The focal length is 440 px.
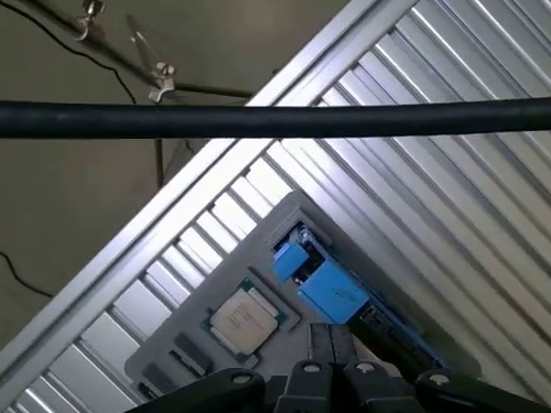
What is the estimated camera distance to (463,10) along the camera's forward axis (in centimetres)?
34.0

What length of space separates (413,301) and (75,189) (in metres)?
1.122

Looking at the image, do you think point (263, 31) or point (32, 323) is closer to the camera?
point (32, 323)

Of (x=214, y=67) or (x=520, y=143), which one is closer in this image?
(x=520, y=143)

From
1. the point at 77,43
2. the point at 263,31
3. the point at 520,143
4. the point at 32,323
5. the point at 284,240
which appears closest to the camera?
the point at 284,240

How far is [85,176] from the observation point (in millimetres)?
1235

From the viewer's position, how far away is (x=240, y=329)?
1.088 ft

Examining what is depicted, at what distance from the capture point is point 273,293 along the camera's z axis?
0.333 meters

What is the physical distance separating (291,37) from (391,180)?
0.960m

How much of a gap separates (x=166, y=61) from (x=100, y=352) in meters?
1.026

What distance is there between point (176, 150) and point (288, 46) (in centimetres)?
41.5

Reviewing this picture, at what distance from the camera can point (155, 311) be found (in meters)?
0.358

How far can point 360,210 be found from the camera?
0.347 metres

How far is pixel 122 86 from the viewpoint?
1.226 metres

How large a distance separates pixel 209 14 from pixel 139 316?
106.2 cm

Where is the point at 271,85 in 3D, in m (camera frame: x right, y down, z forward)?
(-0.003, -0.096, 0.349)

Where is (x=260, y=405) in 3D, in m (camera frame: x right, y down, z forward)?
(-0.004, 0.048, 0.102)

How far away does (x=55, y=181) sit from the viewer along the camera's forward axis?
1.242m

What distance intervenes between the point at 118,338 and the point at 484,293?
0.997 feet

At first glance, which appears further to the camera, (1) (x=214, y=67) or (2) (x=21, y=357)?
(1) (x=214, y=67)

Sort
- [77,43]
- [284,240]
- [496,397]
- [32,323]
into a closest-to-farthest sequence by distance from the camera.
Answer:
1. [496,397]
2. [284,240]
3. [32,323]
4. [77,43]

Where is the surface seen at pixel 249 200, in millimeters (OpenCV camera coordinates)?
(-21, -4, 352)

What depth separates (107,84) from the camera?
1.230m
